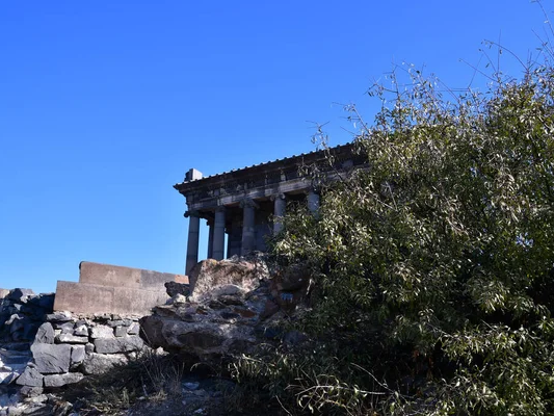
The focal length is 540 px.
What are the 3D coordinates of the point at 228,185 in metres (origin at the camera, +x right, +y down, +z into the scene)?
(-2.25, -1.03, 24.95)

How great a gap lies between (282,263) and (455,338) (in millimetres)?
4011

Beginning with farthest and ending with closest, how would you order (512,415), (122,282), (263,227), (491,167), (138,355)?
(263,227) > (122,282) > (138,355) > (491,167) > (512,415)

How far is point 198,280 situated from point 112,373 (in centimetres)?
197

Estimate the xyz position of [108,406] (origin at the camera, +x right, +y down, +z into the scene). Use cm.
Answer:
(-232, 273, 751)

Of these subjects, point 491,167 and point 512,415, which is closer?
point 512,415

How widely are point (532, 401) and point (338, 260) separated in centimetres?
242

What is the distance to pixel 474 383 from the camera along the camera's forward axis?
4.63m

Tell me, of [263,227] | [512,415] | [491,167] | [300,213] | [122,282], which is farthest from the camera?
[263,227]

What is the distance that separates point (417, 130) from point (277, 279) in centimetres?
291

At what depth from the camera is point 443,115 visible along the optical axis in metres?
7.27

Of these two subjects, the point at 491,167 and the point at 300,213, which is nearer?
the point at 491,167

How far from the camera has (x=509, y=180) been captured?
512 centimetres

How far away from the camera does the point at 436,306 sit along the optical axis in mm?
5268

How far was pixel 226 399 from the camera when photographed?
6.66 metres

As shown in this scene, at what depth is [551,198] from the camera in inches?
207

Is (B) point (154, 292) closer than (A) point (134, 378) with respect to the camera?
No

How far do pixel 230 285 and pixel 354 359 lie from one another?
10.2 feet

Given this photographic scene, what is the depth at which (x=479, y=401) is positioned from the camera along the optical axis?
4679 millimetres

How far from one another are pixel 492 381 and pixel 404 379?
53.0 inches

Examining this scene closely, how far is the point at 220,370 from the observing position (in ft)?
24.4

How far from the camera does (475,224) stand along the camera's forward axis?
5.79 metres

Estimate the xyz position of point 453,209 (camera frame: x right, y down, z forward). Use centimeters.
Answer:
(178, 2, 542)
